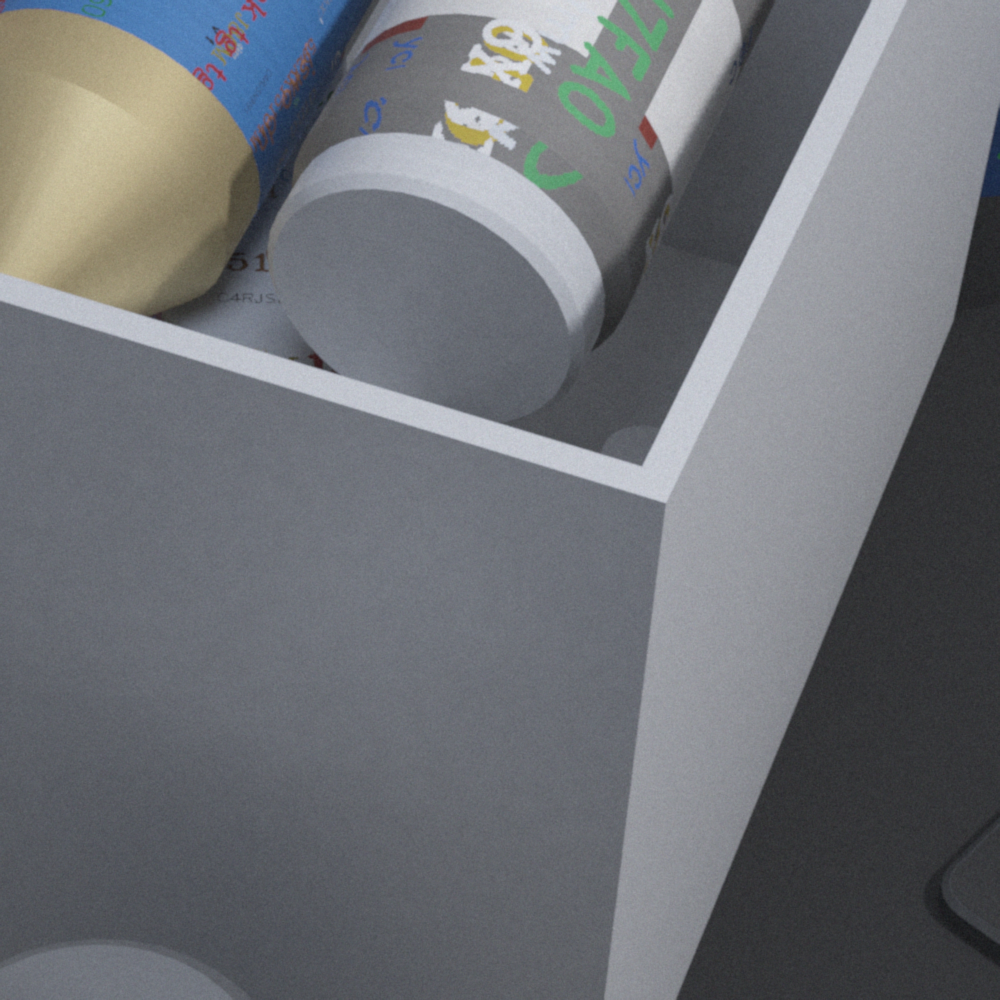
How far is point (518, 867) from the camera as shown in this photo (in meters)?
0.519

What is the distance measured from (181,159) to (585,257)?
8.2 centimetres

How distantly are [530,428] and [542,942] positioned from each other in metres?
0.247

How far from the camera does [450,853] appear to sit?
524 mm

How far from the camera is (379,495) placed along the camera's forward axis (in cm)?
46.5

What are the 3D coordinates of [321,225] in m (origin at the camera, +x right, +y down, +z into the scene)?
(-0.032, -0.050, 0.539)

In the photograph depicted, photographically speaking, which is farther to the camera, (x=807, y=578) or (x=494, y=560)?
(x=807, y=578)

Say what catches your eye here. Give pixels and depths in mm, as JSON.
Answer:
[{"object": "jar", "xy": [498, 188], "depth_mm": 526}]

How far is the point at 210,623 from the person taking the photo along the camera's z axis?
1.652 ft

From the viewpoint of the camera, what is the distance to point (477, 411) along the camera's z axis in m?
0.562

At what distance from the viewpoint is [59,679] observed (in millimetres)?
531

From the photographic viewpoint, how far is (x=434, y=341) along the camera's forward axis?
55.1cm

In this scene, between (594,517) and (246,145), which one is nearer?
(594,517)

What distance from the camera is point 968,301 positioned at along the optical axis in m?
0.800

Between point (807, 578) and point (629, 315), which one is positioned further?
point (629, 315)

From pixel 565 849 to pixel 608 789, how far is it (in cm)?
2.1

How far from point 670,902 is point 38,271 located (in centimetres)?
17.4

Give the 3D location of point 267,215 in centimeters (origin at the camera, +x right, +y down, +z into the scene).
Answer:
(-4.9, -6.0, 62.5)
